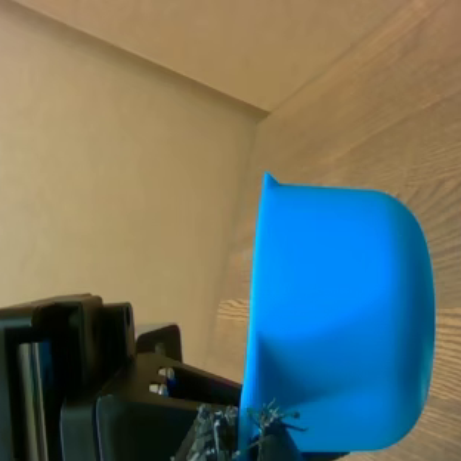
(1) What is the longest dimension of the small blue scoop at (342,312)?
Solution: 6.9 cm.
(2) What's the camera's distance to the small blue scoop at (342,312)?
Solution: 11.4 cm.
